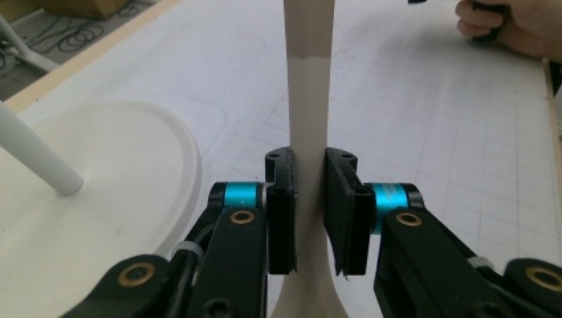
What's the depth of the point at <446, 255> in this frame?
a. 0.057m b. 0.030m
a
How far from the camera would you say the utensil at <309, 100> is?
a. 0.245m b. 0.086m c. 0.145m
b
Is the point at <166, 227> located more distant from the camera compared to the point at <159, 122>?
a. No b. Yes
a
